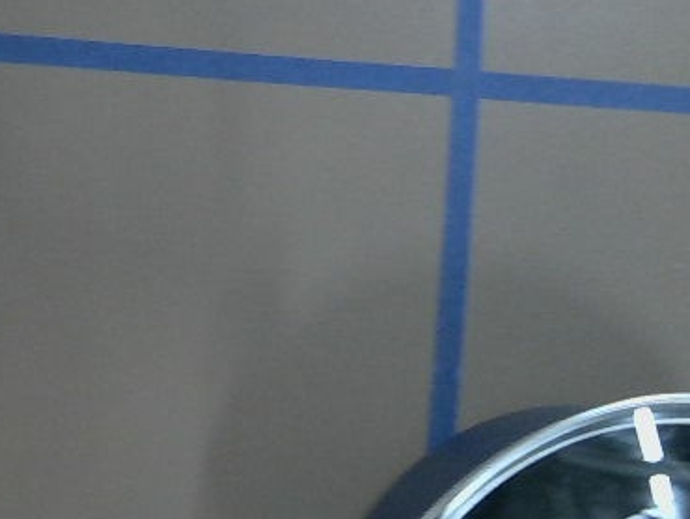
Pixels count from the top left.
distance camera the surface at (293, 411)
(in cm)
Depth: 29.9 centimeters.

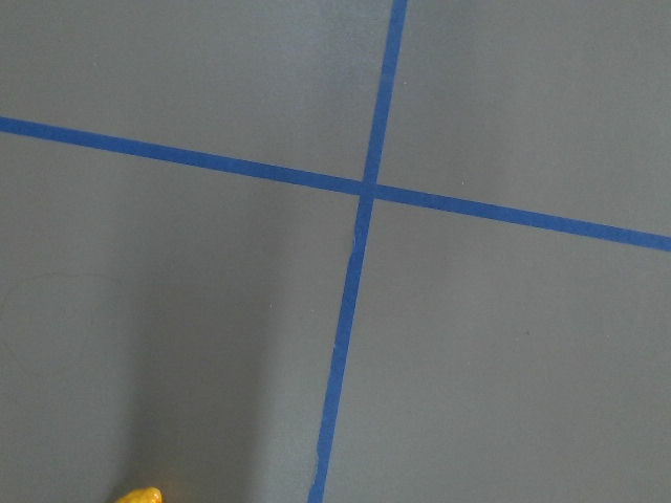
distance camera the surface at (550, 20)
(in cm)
Depth: 34.0 centimeters.

